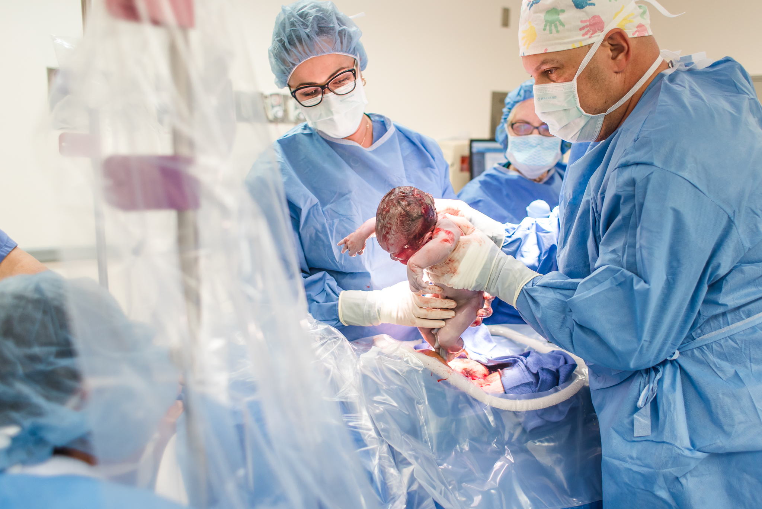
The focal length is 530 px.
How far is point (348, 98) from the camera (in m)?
1.169
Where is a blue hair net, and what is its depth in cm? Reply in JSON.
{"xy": [510, 106], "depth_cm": 177.9}
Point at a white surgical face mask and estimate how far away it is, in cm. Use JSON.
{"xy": [338, 113], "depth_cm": 117.1}
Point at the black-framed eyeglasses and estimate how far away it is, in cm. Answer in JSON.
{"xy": [319, 90], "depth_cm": 115.8}
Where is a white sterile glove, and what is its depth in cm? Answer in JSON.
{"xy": [393, 307], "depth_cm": 109.8}
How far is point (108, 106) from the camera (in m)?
0.548
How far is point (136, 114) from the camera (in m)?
0.548
